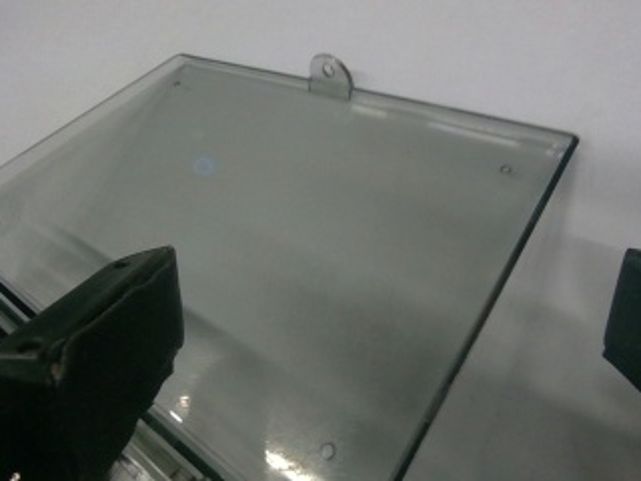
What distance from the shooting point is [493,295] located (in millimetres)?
115

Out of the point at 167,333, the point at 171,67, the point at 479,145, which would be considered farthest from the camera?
the point at 171,67

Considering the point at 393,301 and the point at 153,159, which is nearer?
the point at 393,301

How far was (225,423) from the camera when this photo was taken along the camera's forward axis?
0.425ft

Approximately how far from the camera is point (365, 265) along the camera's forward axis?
0.439 feet

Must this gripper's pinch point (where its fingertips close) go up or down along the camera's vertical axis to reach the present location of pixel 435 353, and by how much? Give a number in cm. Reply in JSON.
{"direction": "down", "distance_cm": 2.4}

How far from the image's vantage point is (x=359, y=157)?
0.500ft

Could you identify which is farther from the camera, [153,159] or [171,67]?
[171,67]

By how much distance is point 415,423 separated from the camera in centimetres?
11.0

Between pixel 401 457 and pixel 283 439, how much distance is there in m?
0.033

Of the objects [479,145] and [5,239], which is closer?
[479,145]

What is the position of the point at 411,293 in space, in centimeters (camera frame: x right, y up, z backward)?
(2.6, -1.5, -12.5)

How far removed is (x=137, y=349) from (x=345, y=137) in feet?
0.363

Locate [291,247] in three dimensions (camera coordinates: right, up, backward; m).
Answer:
(-0.009, -0.002, -0.147)

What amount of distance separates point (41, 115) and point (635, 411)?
0.970 feet

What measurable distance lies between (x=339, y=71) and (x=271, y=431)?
133mm

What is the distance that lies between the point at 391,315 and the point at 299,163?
2.70 inches

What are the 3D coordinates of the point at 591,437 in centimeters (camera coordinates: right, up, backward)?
(6.1, -4.5, -9.4)

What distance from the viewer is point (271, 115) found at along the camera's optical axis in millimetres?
179

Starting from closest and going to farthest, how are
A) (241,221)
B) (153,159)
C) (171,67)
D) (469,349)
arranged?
(469,349)
(241,221)
(153,159)
(171,67)

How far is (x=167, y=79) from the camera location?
0.219m

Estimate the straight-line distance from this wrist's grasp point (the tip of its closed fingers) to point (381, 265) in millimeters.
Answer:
21

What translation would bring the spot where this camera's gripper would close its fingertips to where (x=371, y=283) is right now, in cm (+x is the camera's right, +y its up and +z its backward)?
(-0.1, -0.6, -1.9)

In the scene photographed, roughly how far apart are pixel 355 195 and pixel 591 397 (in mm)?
88

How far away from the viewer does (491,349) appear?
0.110 m

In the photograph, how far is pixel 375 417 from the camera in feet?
0.375

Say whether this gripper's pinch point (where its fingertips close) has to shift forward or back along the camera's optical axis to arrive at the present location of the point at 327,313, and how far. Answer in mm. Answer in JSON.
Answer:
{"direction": "forward", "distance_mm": 20}
